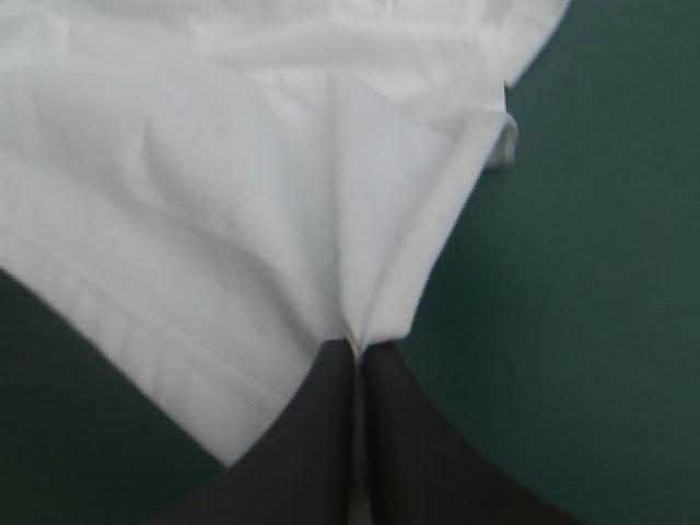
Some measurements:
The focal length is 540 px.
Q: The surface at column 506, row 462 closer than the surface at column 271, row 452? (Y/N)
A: N.
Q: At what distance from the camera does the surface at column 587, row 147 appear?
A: 0.260m.
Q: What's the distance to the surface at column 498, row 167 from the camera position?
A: 0.267m.
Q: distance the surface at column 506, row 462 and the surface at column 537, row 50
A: 0.201m.
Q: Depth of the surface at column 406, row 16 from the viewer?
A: 0.270m.
